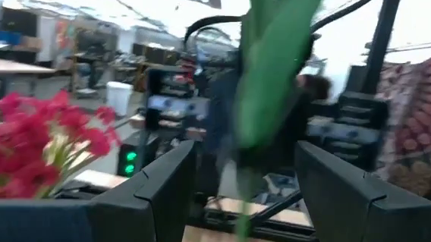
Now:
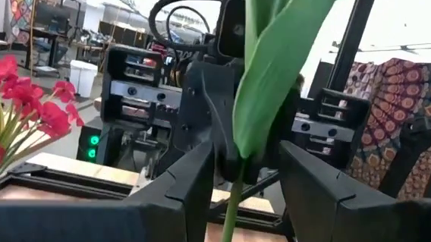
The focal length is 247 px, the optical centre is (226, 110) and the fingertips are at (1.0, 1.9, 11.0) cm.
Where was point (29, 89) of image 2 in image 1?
[77, 116]
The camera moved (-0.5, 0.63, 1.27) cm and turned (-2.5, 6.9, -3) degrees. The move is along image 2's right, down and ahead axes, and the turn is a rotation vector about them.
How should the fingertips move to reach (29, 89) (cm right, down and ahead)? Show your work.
Same point in image 1: (77, 116)
Lens distortion: small
With the camera's turn undone = (77, 116) rotated by (2.5, -6.9, 3) degrees = (33, 96)
Shift in y = 96 - 89 = 7 px, too small to triangulate
Estimated depth ≈ 23.9 cm
Right of the camera ≈ -19.4 cm
Down from the camera ≈ -2.0 cm
Offset = (right, down, depth) - fingertips = (-19.4, -2.0, 23.9) - (1.0, 1.9, 11.0) = (-20.4, -3.9, 12.9) cm
If I closed now, would that point be between the fingertips? no
